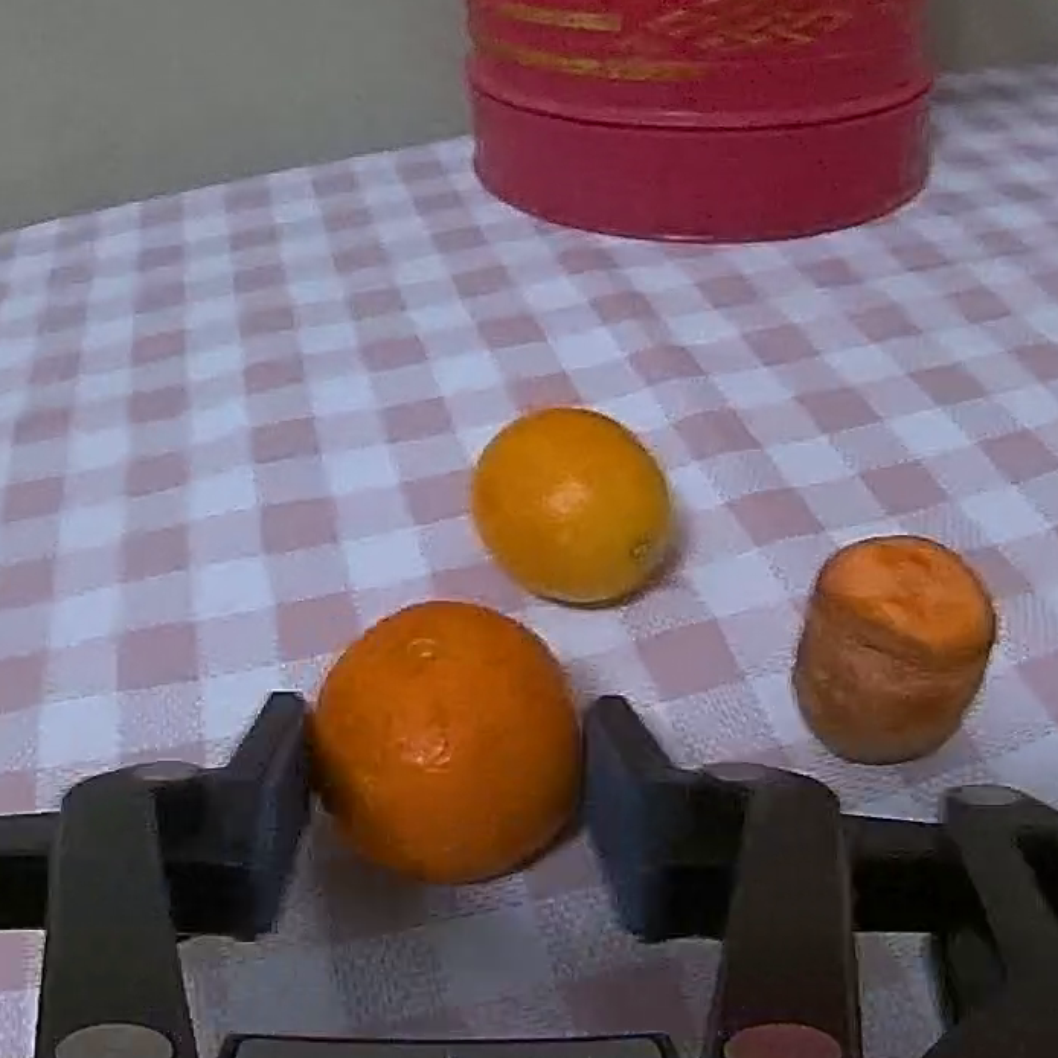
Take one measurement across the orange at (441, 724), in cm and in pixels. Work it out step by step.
Real size ≈ 3.6 cm
Opposite edges: (423, 605), (466, 880)
Size in the image = √((466 − 423)² + (880 − 605)²) = 278 px
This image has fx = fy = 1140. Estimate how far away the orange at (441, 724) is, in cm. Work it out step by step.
Distance = focal length × real size / size in the image = 1140 × 3.6 / 278 = 14.8 cm
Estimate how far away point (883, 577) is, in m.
0.158
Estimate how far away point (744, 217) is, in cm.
31.1
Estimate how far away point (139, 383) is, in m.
0.284
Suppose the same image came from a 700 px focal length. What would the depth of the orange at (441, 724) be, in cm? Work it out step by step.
Distance = focal length × real size / size in the image = 700 × 3.6 / 278 = 9.1 cm
